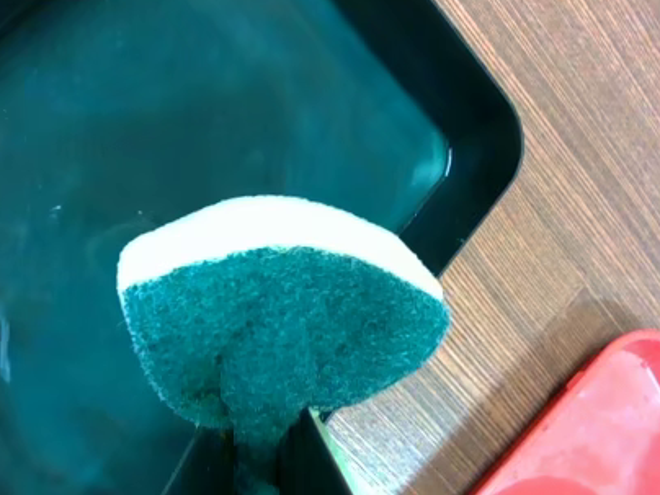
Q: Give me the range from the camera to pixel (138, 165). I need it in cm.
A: approximately 20.2 centimeters
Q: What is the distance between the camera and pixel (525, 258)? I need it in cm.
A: approximately 29.4 centimeters
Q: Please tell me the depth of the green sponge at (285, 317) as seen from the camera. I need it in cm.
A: approximately 7.0 centimeters
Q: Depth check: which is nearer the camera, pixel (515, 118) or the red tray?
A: pixel (515, 118)
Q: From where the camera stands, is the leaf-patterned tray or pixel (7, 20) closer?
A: not in this picture
